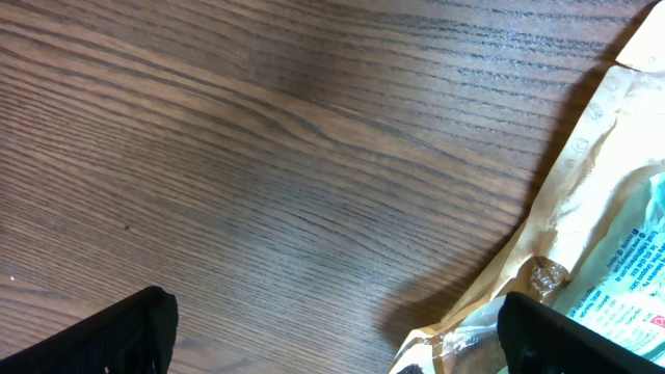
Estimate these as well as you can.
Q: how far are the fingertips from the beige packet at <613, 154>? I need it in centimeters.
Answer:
My estimate: 12.1 cm.
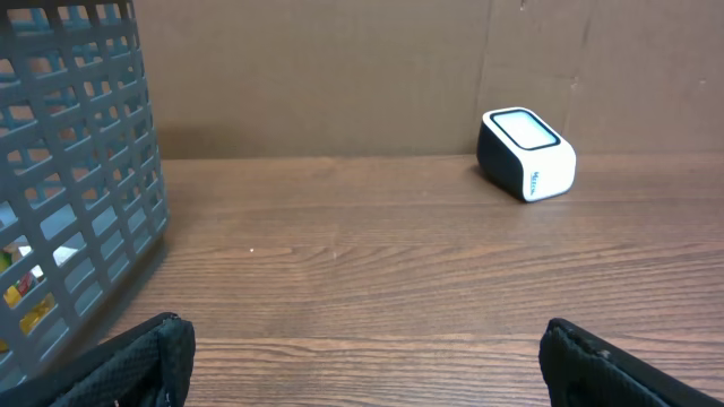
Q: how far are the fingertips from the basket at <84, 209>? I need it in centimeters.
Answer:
My estimate: 25.3 cm.
